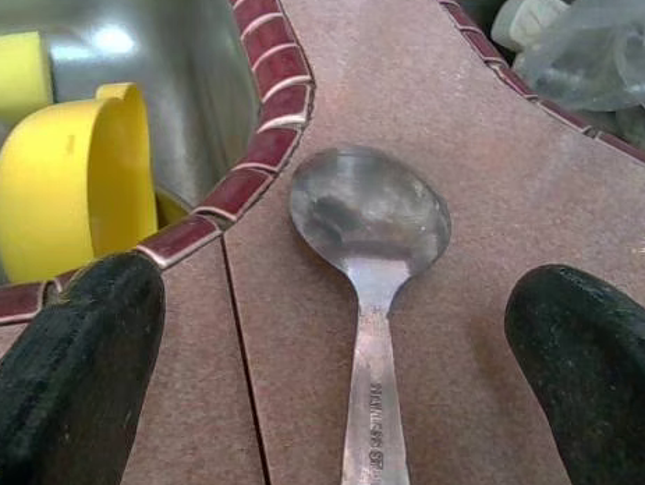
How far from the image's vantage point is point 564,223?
5.97 inches

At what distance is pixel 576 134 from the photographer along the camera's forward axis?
0.579 ft

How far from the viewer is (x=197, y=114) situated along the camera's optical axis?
1.088 ft

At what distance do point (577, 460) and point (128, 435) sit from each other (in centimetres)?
6.7

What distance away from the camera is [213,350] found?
116mm

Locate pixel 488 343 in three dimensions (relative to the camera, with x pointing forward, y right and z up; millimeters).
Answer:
(126, 36, -22)

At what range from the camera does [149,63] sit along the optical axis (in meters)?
0.38

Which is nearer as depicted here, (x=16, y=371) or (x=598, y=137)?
(x=16, y=371)

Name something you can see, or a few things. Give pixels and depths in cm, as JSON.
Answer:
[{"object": "spoon", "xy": [369, 275], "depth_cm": 12.4}]

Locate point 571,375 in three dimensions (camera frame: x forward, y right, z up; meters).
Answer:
(0.084, 0.037, -0.020)

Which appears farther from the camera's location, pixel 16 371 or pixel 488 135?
pixel 488 135

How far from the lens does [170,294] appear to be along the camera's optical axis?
4.83 inches

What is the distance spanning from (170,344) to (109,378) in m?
0.04

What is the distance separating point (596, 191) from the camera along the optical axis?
0.16m

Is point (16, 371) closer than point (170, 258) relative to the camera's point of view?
Yes

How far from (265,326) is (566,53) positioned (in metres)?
0.39

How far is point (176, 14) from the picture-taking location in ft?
1.12
